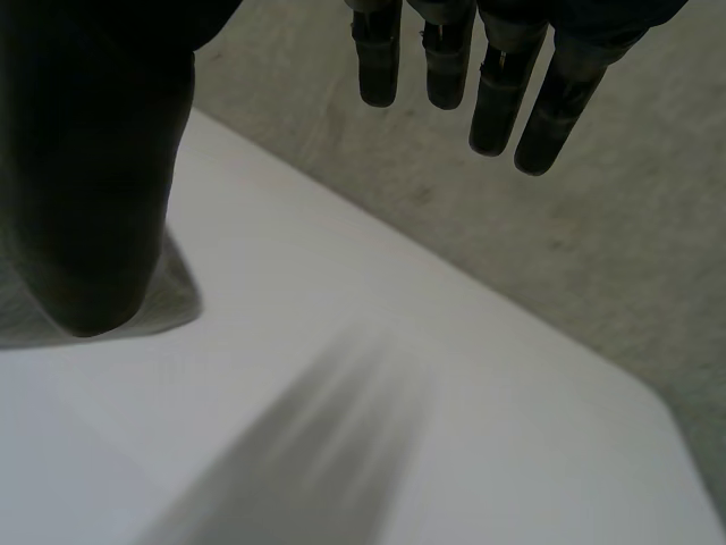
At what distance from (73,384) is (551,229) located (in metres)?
0.589

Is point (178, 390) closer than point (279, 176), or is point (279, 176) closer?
point (178, 390)

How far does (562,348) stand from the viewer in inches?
24.30

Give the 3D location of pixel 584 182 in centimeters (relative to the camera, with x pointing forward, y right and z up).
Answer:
(59.9, 30.4, 11.7)

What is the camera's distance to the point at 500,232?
658 millimetres

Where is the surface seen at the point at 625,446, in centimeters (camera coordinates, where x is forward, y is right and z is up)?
(48.0, 28.9, -19.3)

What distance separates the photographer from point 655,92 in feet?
1.778

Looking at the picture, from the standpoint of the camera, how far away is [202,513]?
0.768 ft

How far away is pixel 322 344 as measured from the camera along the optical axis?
394 mm

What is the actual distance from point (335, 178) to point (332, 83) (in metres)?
0.146

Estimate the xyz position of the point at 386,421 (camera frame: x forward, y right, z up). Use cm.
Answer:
(35.2, 2.1, -12.0)

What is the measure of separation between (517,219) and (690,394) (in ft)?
1.124

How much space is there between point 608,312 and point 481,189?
252 millimetres

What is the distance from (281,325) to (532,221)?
41.6cm

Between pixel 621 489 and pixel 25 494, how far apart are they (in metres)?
0.462

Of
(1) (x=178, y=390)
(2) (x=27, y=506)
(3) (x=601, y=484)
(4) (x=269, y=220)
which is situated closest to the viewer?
(2) (x=27, y=506)

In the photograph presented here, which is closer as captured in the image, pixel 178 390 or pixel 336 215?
pixel 178 390

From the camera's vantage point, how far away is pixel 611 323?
2.083ft

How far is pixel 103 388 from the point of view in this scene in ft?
0.875

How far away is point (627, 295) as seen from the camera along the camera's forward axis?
617 mm

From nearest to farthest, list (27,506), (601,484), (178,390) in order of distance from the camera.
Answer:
(27,506)
(178,390)
(601,484)

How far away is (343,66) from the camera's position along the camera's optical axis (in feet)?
2.222
